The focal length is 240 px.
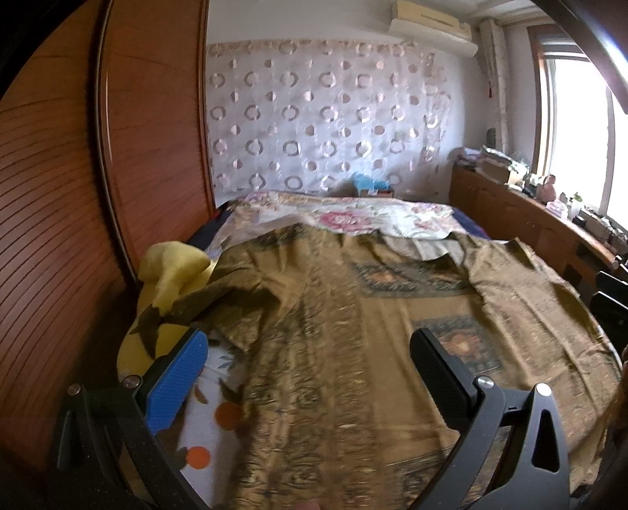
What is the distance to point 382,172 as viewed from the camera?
198.0 cm

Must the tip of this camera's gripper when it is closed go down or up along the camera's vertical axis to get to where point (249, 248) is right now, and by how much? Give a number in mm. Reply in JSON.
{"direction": "up", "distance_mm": 59}

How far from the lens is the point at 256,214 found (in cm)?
116.6

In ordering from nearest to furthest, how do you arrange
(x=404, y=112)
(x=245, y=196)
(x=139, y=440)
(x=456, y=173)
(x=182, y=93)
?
(x=139, y=440), (x=182, y=93), (x=245, y=196), (x=404, y=112), (x=456, y=173)

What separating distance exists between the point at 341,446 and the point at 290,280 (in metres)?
0.19

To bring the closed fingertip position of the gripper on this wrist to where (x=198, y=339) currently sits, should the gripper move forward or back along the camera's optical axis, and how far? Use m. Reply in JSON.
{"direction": "back", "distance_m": 0.033}

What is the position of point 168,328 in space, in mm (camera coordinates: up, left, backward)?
(-105, 227, -341)

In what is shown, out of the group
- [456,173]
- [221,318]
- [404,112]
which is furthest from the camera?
[456,173]

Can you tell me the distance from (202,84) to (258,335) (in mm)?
1240

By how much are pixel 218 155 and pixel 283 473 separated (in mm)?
2209

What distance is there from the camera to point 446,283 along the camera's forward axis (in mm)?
313

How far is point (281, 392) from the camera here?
0.18 m

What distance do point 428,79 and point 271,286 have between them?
7.661 ft

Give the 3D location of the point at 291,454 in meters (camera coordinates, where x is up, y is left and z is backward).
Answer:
(-0.140, 0.012, -0.139)

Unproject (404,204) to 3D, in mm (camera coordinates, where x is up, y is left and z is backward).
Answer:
(376, -604, -1394)

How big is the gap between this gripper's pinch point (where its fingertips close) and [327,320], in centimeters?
12.7

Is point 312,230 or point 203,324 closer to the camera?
point 203,324

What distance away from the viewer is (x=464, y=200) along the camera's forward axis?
1827 mm

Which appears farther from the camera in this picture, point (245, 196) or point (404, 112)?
point (404, 112)

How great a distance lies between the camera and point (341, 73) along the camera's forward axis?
4.983 ft

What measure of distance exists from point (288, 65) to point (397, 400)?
7.159 ft

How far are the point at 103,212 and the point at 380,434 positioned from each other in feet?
2.41

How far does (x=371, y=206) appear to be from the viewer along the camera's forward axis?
1353 mm

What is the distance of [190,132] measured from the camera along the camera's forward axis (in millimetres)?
881

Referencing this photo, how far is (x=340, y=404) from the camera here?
17.8cm

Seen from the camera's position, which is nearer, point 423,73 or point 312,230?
point 312,230

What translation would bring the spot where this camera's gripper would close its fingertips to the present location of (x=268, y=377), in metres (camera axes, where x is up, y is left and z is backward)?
(-0.064, 0.034, -0.065)
